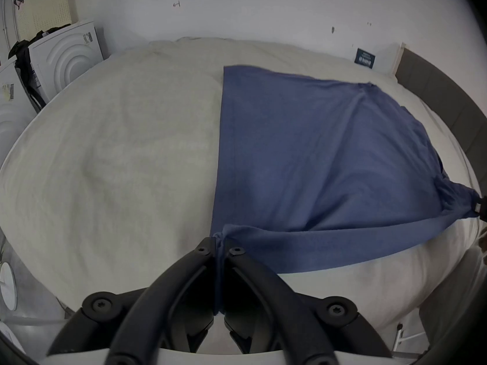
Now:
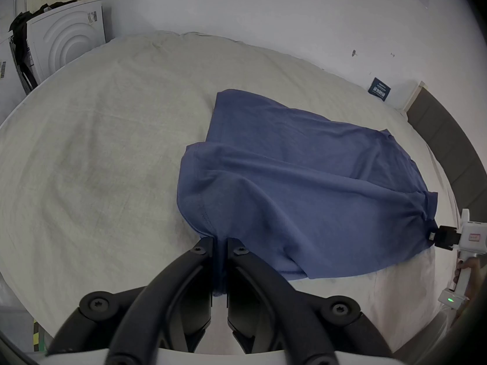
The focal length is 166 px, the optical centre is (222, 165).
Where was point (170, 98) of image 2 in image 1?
[184, 81]
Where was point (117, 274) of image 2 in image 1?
[163, 199]
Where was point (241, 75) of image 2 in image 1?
[237, 61]
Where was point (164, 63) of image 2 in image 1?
[169, 61]
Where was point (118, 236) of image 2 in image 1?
[161, 170]
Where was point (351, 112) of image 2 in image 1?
[337, 76]
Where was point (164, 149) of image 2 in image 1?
[189, 110]
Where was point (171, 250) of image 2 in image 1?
[210, 169]
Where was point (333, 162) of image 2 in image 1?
[325, 105]
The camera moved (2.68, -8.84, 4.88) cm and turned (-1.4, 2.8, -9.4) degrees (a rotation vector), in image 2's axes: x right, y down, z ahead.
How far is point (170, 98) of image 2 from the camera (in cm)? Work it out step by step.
In image 1: (184, 81)
Lens distortion: too large to triangulate
Depth ≈ 28.1 cm
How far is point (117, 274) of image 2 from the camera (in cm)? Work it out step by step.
In image 1: (163, 199)
Lens distortion: too large to triangulate
Depth ≈ 12.1 cm
